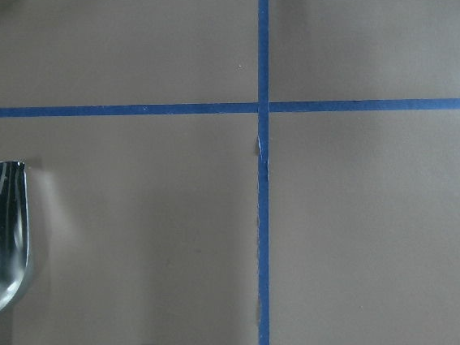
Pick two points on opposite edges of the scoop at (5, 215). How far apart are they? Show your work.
Real size ≈ 14.1 cm
Edge pixels: (5, 161), (5, 307)
Size in the image = 307 − 161 = 146 px
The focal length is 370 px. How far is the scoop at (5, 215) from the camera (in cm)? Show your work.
Distance = focal length × real size ÷ size in the image = 370 × 14.1 ÷ 146 = 35.7 cm
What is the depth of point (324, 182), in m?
0.356
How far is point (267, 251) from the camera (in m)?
0.356
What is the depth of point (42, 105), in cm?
38.7
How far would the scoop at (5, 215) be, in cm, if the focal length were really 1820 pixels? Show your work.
Distance = focal length × real size ÷ size in the image = 1820 × 14.1 ÷ 146 = 175.8 cm
